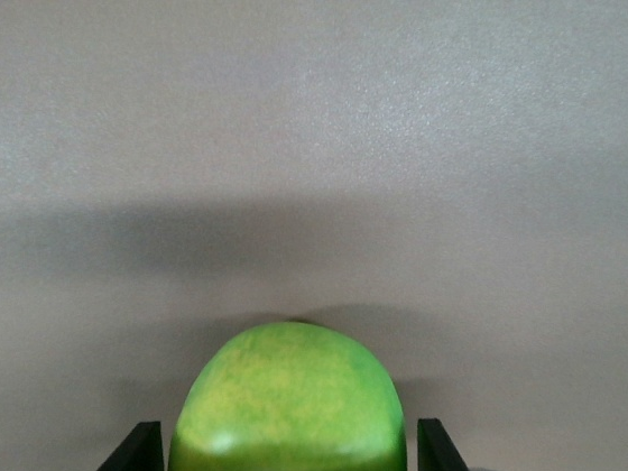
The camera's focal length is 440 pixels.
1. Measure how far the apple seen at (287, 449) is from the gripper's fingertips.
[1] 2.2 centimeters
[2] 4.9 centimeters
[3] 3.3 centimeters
2
